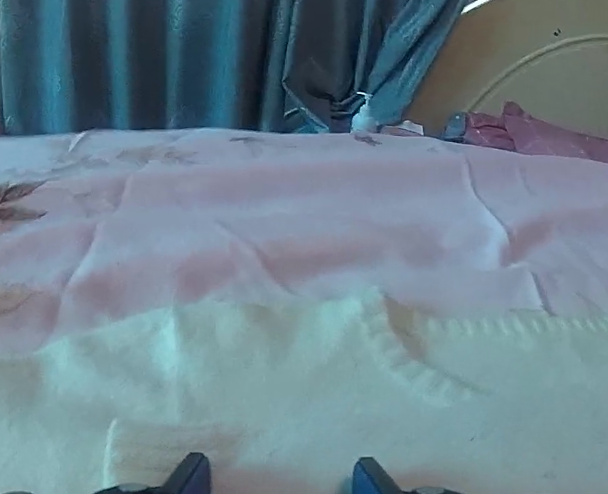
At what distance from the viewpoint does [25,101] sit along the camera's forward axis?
1322 millimetres

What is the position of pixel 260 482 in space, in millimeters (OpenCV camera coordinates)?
(-14, 75, 156)

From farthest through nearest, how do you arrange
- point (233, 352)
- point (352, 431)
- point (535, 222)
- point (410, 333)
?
1. point (535, 222)
2. point (410, 333)
3. point (233, 352)
4. point (352, 431)

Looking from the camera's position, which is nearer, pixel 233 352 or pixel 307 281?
pixel 233 352

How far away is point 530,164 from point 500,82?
50.29 inches

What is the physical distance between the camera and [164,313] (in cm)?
22.0

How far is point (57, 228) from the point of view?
262 mm

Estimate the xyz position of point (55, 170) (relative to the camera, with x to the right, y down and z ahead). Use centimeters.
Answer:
(-16.2, -5.6, 32.1)

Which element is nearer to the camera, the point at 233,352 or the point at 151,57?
the point at 233,352

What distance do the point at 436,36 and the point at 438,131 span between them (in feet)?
1.029

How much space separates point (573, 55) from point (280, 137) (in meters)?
1.562

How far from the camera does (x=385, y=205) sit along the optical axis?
33.7 centimetres

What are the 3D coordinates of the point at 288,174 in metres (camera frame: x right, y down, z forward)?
(-0.010, -0.049, 0.353)

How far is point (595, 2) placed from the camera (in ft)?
4.739

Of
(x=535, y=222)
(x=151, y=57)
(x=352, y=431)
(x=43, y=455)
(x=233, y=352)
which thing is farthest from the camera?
(x=151, y=57)

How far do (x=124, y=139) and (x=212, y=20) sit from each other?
1.092 metres

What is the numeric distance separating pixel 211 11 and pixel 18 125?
0.633m

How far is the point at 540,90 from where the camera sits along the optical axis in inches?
62.47

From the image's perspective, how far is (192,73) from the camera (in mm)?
1406

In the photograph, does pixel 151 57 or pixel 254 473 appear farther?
pixel 151 57

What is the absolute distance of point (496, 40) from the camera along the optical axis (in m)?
1.485

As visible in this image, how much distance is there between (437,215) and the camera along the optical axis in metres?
0.340

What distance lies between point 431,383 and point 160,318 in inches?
4.60
